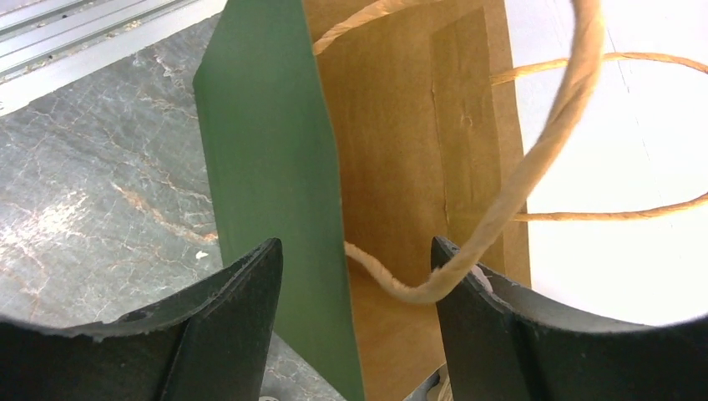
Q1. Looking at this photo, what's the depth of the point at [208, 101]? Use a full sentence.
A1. Seen from the camera, the point at [208, 101] lies at a depth of 30.1 cm.

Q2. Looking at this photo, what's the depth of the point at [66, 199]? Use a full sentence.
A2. Seen from the camera, the point at [66, 199] lies at a depth of 30.1 cm.

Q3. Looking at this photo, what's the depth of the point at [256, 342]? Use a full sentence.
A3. Seen from the camera, the point at [256, 342] lies at a depth of 11.2 cm.

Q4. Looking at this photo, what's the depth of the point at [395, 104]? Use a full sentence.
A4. Seen from the camera, the point at [395, 104] lies at a depth of 25.7 cm.

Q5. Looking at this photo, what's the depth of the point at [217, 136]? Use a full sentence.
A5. Seen from the camera, the point at [217, 136] lies at a depth of 29.3 cm.

